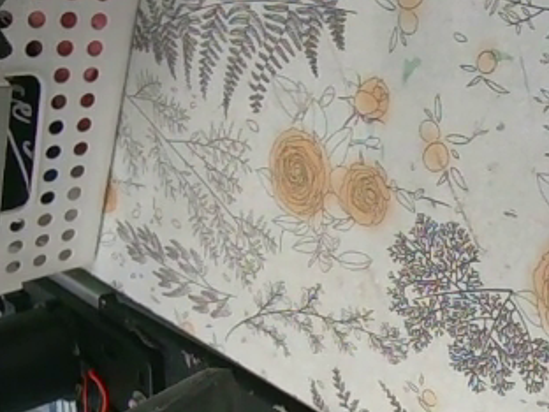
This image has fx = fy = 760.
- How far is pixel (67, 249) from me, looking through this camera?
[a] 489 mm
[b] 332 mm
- [a] 489 mm
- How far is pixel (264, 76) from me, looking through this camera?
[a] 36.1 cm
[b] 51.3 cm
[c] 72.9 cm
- [a] 36.1 cm
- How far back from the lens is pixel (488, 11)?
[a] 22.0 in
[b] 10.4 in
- [b] 10.4 in
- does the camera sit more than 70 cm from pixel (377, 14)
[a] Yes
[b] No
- [b] No
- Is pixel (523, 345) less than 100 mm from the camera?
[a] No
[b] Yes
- [a] No
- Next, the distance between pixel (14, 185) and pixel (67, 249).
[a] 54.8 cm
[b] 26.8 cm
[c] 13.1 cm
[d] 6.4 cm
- [d] 6.4 cm
